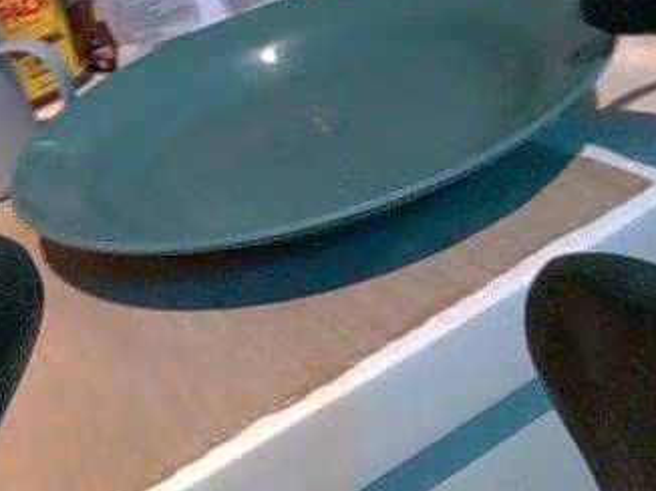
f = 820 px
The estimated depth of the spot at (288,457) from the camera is 0.215 metres.
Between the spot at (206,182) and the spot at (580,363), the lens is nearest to the spot at (580,363).
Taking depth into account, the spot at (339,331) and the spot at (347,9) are 0.210 metres apart.
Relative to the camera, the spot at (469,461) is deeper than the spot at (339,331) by 0.042 metres.
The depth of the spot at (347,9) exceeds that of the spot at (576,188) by 0.122 metres.
